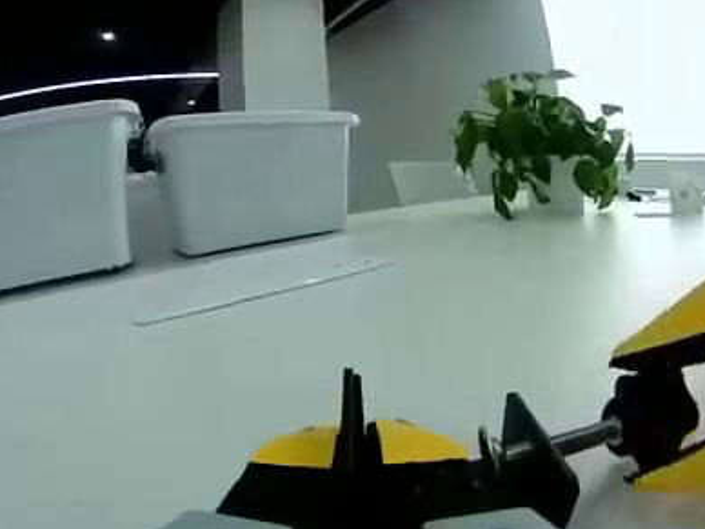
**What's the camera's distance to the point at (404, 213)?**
It's 1.054 m away.

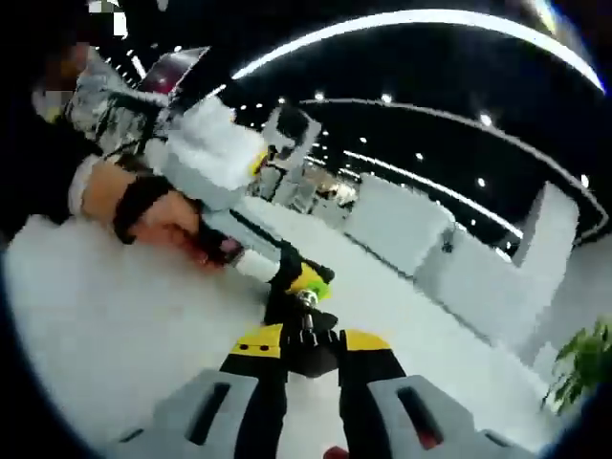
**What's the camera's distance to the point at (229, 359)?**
It's 0.066 m away.

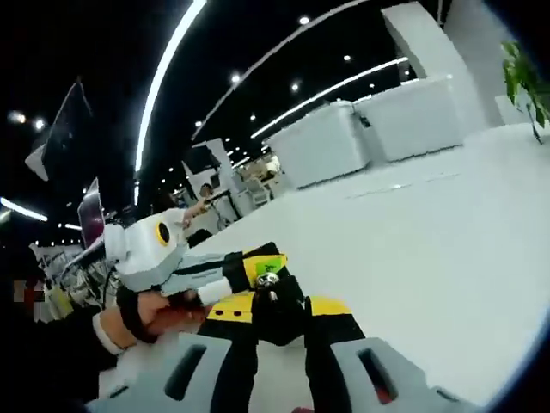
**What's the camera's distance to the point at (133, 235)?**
It's 0.126 m away.

